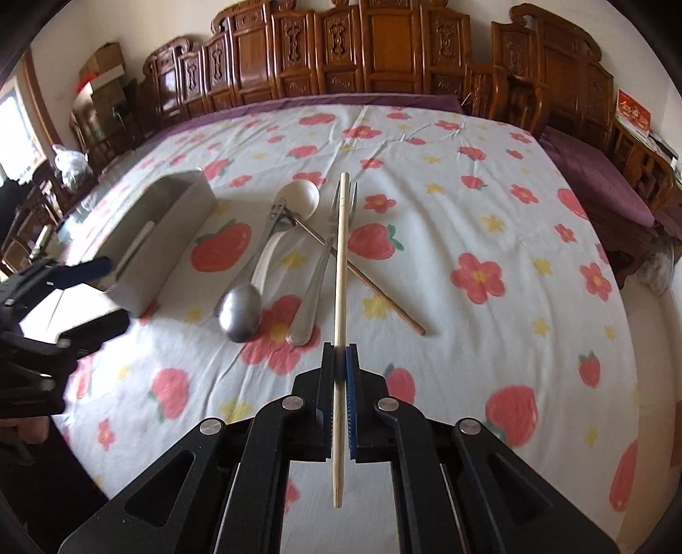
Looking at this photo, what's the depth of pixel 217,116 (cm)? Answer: 105 cm.
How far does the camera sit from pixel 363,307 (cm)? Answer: 21 cm.
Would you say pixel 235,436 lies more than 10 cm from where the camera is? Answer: No.
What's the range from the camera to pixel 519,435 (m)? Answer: 0.13 m.
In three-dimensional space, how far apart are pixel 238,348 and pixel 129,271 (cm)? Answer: 14 cm.
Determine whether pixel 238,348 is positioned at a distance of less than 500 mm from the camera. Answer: Yes.
